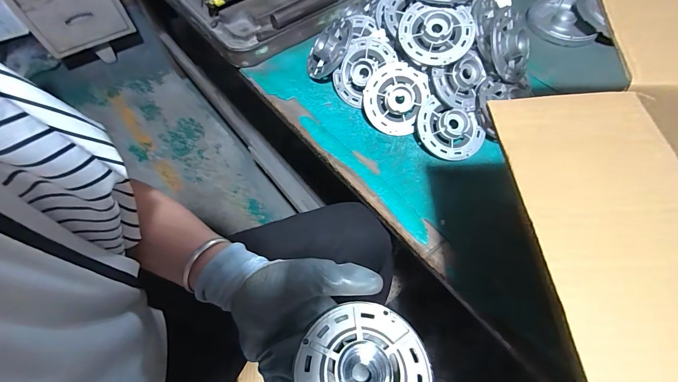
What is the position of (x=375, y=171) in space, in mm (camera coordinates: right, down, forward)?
(57, -30, 503)

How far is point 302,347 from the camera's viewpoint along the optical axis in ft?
0.884

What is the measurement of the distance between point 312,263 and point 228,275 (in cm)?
7.9

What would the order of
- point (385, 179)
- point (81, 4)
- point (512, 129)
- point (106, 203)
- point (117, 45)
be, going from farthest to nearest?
point (117, 45) > point (81, 4) > point (385, 179) > point (512, 129) > point (106, 203)

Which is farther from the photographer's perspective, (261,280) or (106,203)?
(261,280)

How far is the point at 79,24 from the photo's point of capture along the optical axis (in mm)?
1400

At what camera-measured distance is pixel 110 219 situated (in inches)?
9.79

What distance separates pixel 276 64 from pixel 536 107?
474 millimetres

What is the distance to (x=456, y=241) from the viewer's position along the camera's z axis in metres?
0.443

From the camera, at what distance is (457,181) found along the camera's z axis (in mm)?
490

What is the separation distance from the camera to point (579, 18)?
670 millimetres

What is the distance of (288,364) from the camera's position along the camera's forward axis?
26.7 centimetres

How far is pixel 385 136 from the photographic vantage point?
0.532 meters

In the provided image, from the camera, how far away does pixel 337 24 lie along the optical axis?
0.570m

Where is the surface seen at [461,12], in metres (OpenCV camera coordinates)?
(0.188, -0.274, 0.501)

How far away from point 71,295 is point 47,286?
0.063 ft

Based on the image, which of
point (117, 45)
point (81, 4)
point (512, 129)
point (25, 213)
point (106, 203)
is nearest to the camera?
point (25, 213)

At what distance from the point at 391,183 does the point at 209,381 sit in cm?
36.6

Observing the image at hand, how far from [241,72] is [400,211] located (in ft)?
1.315

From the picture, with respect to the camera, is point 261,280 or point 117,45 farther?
point 117,45

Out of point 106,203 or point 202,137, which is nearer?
point 106,203

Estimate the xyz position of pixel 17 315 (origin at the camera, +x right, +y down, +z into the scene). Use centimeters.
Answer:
(-19.0, 7.4, 19.3)

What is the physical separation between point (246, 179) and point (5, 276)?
1136mm
